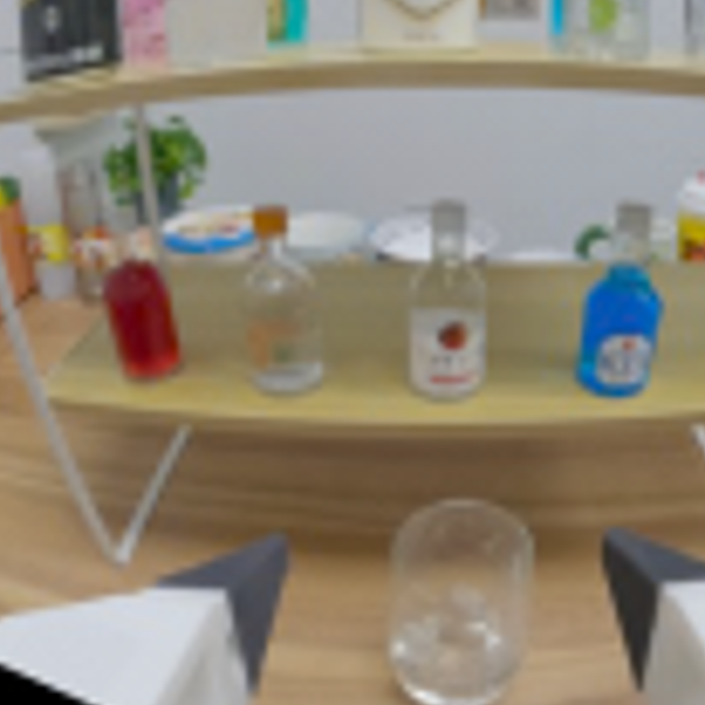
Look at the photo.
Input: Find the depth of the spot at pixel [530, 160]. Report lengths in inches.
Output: 77.3 in
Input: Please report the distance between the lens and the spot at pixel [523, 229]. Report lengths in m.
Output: 2.099 m
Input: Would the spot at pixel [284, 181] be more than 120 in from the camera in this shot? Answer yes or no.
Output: no
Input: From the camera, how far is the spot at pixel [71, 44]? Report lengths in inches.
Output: 9.0 in
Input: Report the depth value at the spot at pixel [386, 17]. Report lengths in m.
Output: 0.212 m
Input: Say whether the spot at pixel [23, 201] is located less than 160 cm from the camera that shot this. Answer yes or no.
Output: yes
